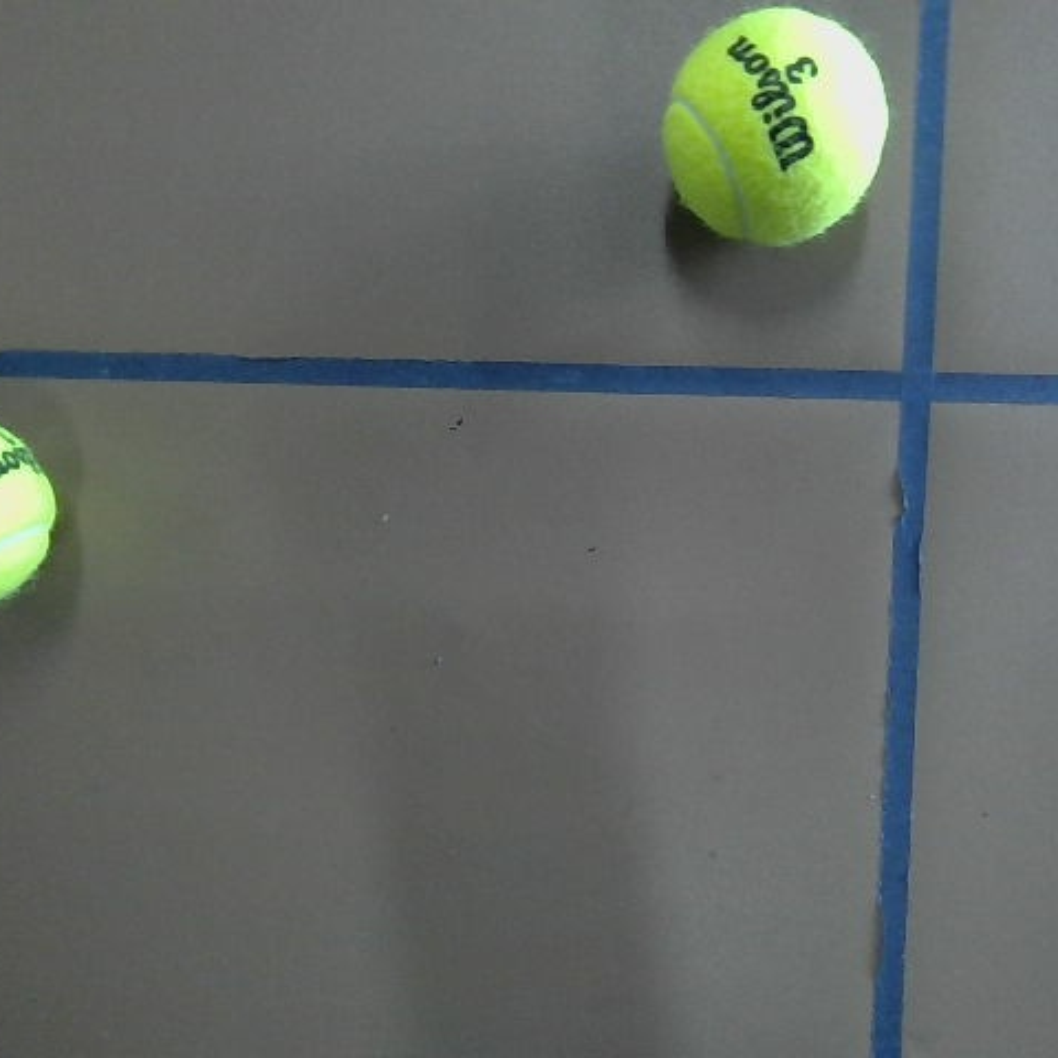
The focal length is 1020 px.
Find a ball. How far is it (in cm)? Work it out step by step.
Pixel: (776, 115)
Opposite edges: (671, 100), (880, 152)
Size in the image = √((880 − 671)² + (152 − 100)²) = 215 px
True size ≈ 6.4 cm
Distance = focal length × true size / size in the image = 1020 × 6.4 / 215 = 30.4 cm
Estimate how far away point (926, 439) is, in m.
0.350
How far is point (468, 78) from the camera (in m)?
0.358
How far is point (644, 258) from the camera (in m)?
0.355
